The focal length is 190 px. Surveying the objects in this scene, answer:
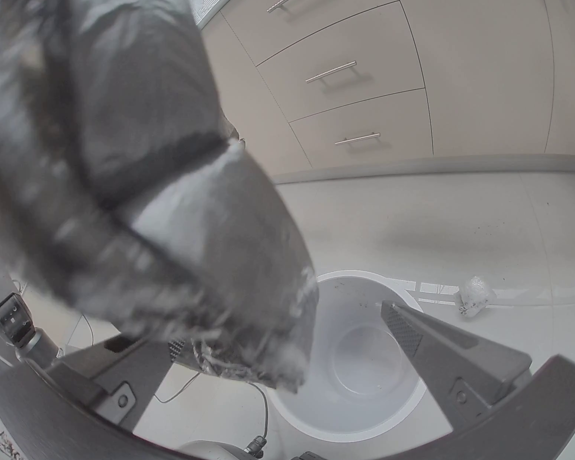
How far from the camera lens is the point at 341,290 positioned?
1.027ft

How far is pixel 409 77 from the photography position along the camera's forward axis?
33.7 cm

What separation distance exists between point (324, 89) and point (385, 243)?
0.49 m

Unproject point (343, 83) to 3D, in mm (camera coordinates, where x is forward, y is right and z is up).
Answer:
(429, 156, 398)

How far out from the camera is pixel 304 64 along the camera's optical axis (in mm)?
420

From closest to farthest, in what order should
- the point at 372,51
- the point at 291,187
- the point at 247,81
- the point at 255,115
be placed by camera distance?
1. the point at 372,51
2. the point at 247,81
3. the point at 255,115
4. the point at 291,187

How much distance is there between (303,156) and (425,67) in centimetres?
51.7

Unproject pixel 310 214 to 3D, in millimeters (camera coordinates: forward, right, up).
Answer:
(777, 95, 61)

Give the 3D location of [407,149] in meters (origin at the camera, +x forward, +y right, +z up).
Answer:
(0.508, 0.376, 0.243)

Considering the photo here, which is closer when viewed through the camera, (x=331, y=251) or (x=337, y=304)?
(x=337, y=304)

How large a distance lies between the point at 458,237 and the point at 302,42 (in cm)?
67.4

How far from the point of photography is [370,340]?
40.5cm

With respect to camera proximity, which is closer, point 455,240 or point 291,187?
point 455,240

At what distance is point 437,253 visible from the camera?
0.44 m

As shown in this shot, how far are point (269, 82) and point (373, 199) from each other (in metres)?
0.54

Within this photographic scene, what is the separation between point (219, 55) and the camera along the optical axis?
470 millimetres

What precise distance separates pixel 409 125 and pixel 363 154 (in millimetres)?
182

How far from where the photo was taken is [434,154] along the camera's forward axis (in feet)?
1.55

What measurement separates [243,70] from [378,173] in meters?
0.62

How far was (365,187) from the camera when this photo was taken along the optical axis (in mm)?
715

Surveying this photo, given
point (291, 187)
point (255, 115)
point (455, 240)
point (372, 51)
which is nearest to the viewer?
point (372, 51)

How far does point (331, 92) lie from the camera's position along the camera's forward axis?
1.523 ft
